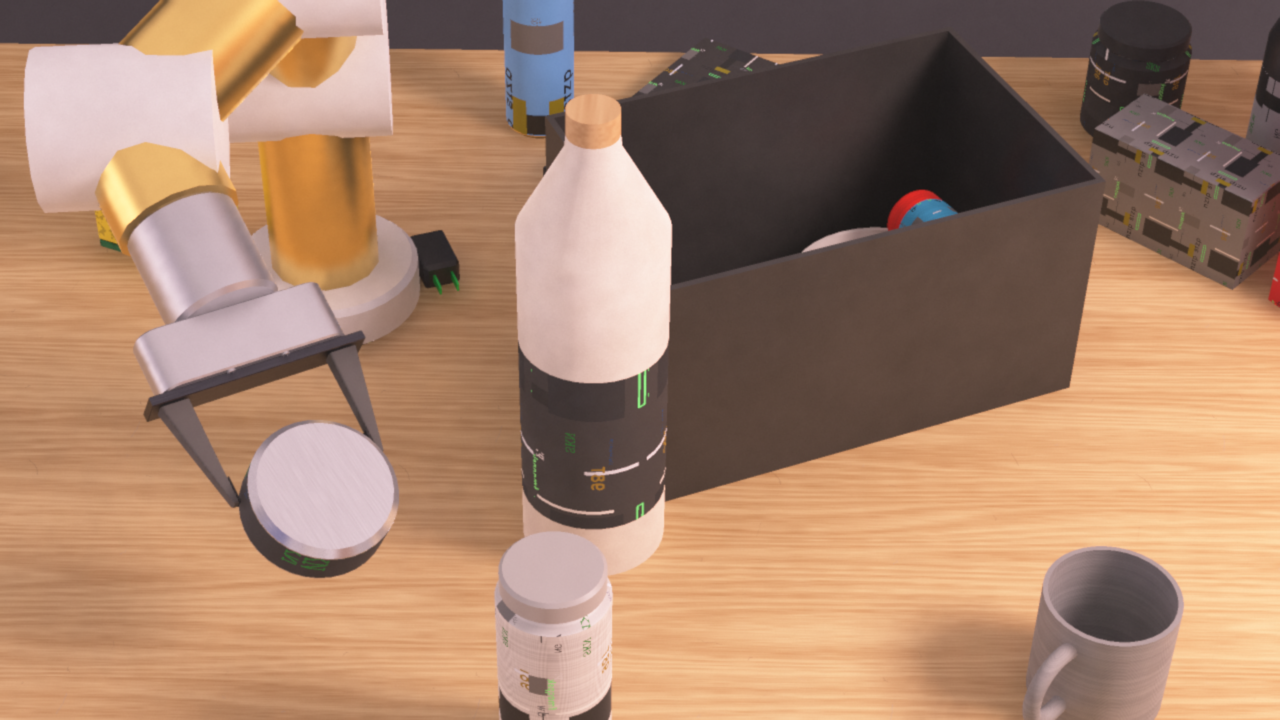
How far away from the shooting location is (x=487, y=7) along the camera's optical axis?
2016 mm

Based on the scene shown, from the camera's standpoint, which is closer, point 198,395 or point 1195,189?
point 198,395

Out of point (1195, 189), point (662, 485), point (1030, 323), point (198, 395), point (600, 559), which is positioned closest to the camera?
point (600, 559)

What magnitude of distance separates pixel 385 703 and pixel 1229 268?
693 mm

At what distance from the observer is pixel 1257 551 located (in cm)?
139.4

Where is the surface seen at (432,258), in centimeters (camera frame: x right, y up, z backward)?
(-14.7, 7.2, -158.3)

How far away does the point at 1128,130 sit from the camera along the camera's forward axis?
161.5 centimetres

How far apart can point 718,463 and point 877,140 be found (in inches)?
11.63

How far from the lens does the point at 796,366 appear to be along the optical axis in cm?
139.5

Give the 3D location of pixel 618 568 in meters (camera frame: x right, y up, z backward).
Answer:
(-0.013, -0.128, -1.370)

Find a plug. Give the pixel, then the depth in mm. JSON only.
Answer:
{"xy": [436, 260], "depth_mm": 1581}

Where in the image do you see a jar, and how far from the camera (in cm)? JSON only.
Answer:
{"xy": [554, 630], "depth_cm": 115.5}

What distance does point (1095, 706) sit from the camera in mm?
1258

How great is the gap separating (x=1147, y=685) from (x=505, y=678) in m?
0.361

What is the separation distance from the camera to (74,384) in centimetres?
150.3

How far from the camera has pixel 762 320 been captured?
53.50 inches

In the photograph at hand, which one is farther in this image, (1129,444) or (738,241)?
(738,241)

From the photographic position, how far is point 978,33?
6.663 feet

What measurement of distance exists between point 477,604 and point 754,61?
2.033 ft
